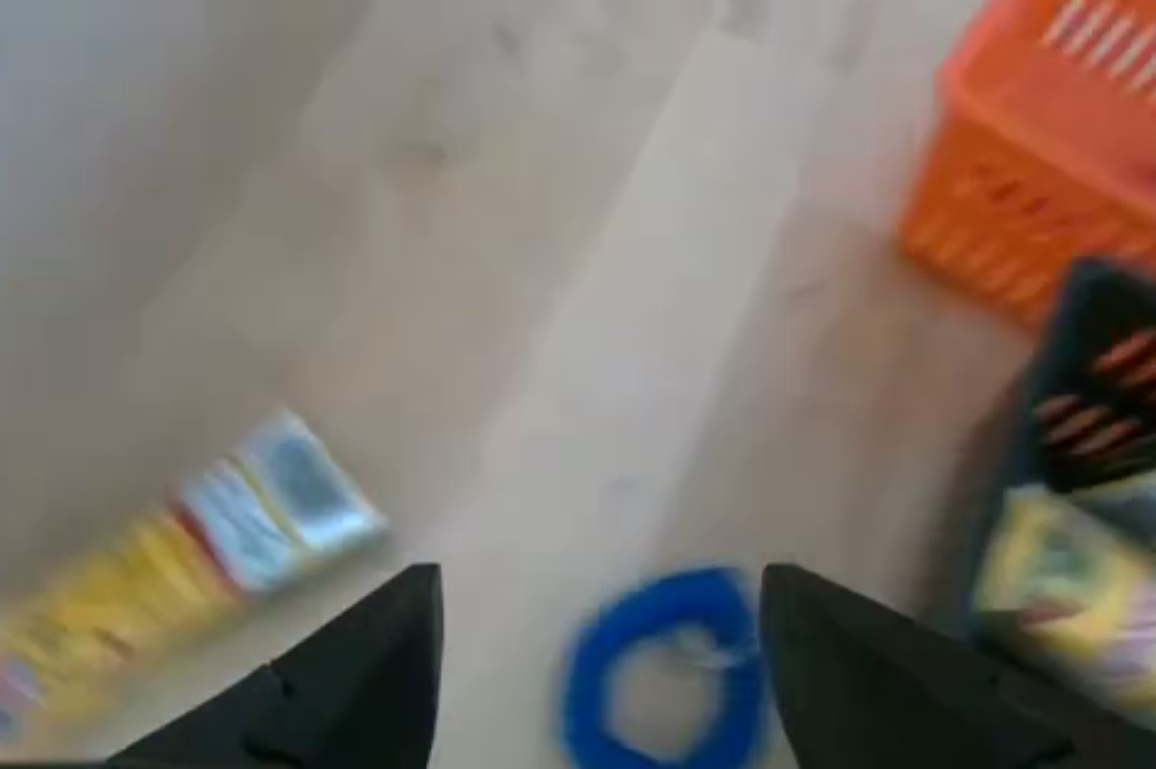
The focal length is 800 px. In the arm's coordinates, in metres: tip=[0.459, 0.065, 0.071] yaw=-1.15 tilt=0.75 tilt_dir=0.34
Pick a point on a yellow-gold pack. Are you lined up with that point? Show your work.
Yellow-gold pack: at (139, 605)
Where the gripper would land if it went straight down: (549, 664)
Error right in the image ≈ -0.091 m
Error up in the image ≈ 0.012 m
Image right, in the arm's axes = (cos(yaw), sin(yaw)) = (cos(-1.15), sin(-1.15)) = (0.408, -0.913)
Image up, in the arm's axes = (-sin(yaw), cos(yaw)) = (0.913, 0.408)
Move = error right × image right + error up × image up = -0.091 × (0.408, -0.913) + 0.012 × (0.913, 0.408) = (-0.026, 0.088) m
Goal = tip + move = (0.459, 0.065) + (-0.026, 0.088) = (0.433, 0.153) m
Length of the move = √((-0.026)² + 0.088²) = 0.092 m
Lined up (within 0.02 m)? 0.092 ≥ 0.02, so no
